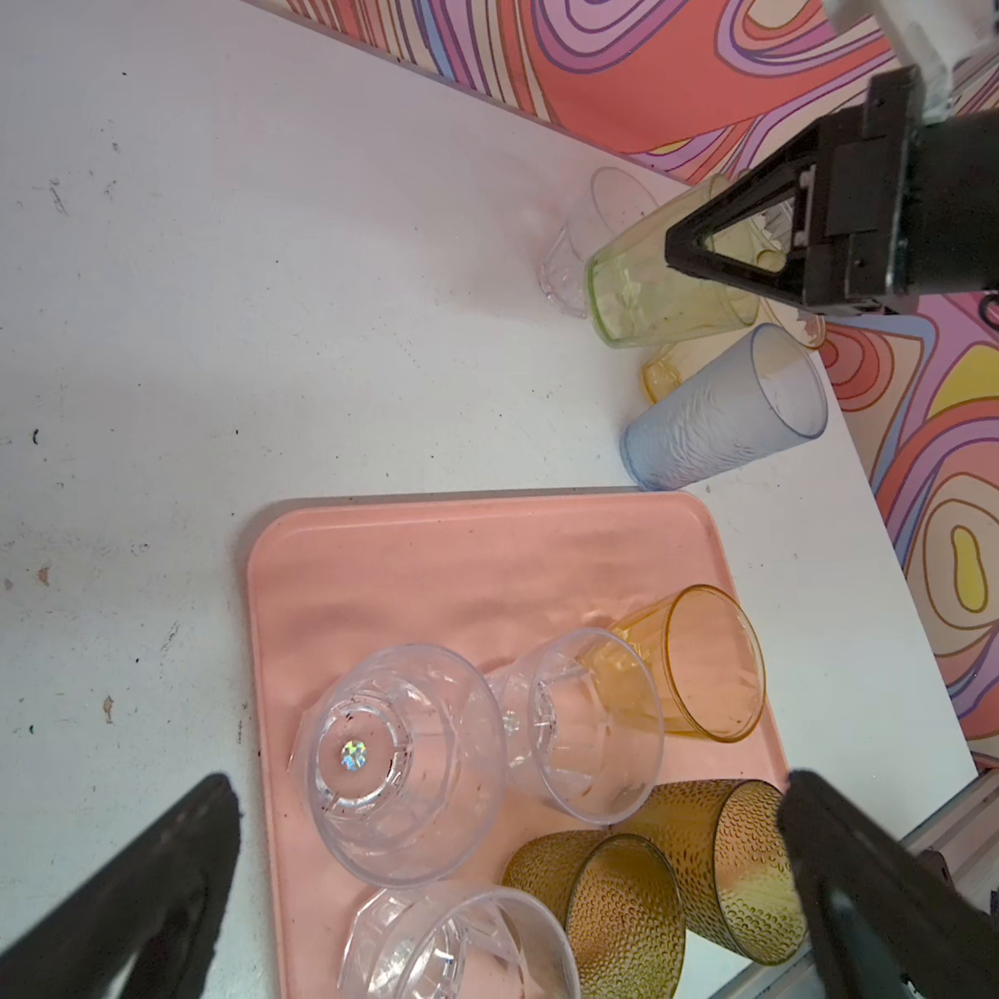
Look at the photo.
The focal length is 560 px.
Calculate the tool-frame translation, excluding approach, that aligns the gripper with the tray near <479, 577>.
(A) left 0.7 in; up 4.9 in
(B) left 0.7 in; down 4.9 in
B
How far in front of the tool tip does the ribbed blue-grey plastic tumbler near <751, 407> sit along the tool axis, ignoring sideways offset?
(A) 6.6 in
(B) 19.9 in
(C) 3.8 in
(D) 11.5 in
D
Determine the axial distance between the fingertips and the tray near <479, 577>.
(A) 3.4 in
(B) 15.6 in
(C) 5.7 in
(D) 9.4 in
D
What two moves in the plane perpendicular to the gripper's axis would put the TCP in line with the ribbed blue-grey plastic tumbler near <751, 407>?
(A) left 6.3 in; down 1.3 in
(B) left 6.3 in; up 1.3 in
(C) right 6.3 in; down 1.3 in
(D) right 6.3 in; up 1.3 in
C
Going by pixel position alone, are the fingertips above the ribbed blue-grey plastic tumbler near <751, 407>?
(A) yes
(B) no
B
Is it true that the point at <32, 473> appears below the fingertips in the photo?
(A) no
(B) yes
A
